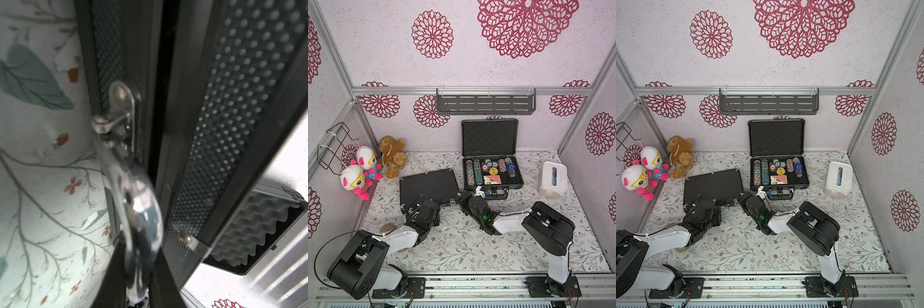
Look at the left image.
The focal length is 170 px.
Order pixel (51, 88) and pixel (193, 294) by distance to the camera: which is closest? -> pixel (51, 88)
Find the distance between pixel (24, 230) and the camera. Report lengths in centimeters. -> 8.7
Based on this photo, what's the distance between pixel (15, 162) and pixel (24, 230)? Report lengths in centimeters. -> 3.9
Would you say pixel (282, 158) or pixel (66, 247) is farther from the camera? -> pixel (282, 158)
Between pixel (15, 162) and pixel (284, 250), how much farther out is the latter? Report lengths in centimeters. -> 44.4
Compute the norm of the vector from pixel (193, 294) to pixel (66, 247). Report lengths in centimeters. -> 90.4
